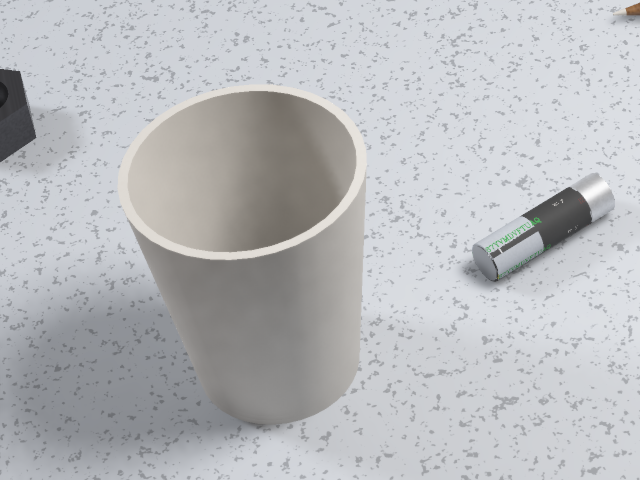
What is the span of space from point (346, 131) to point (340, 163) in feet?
0.052

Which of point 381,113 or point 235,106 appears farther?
point 381,113

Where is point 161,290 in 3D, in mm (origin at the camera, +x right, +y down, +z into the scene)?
(-48, 15, 700)

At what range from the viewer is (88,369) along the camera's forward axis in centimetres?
75.6

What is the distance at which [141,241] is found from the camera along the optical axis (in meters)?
0.680

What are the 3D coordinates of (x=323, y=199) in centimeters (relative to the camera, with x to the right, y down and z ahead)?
(0.1, -1.3, 72.6)

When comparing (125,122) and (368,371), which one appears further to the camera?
(125,122)

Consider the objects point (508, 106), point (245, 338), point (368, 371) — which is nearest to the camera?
point (245, 338)

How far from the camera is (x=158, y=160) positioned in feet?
2.326

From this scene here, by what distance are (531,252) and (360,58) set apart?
12.6 centimetres

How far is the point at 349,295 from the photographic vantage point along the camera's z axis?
70.3 centimetres

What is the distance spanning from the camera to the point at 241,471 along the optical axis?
719 millimetres

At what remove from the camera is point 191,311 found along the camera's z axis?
69.1 centimetres

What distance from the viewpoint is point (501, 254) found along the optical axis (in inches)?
29.66

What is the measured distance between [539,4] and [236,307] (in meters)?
0.232

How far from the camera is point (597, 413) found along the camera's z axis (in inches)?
28.28

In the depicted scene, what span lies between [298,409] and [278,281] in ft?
0.222

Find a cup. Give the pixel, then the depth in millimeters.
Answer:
(248,196), 735 millimeters
